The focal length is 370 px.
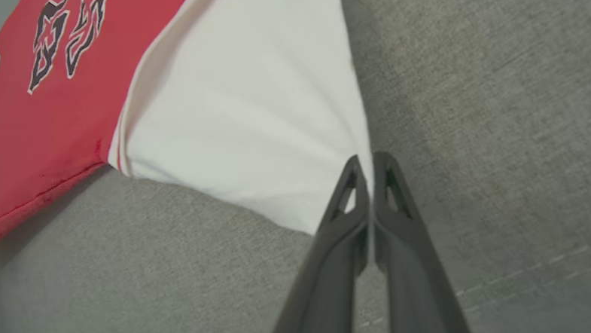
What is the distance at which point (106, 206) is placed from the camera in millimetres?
223

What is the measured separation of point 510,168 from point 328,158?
0.053 meters

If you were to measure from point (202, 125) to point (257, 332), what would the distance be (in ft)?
0.284

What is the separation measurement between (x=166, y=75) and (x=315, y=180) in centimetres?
9.2

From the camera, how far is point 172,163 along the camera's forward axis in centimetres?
16.7

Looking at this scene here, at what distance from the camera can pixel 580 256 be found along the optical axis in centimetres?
8.8

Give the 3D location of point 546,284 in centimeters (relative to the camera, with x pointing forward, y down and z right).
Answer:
(9.4, 3.2, 6.8)

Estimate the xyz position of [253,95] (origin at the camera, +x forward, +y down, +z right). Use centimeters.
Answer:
(14.1, -2.7, -1.5)

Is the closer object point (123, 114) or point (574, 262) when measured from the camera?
point (574, 262)

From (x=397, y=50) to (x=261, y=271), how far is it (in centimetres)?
9.9

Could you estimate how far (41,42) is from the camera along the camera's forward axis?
31.3 cm

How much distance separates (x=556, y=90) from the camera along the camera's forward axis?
8.5 cm

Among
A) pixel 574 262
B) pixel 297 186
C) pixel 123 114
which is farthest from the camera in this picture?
pixel 123 114

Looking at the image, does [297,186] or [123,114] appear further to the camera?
[123,114]

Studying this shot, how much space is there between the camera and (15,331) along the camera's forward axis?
1.094ft

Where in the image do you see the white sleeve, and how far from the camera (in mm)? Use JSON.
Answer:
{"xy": [253, 113], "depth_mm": 141}

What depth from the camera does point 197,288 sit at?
180mm

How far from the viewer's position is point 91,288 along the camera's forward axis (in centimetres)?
24.0
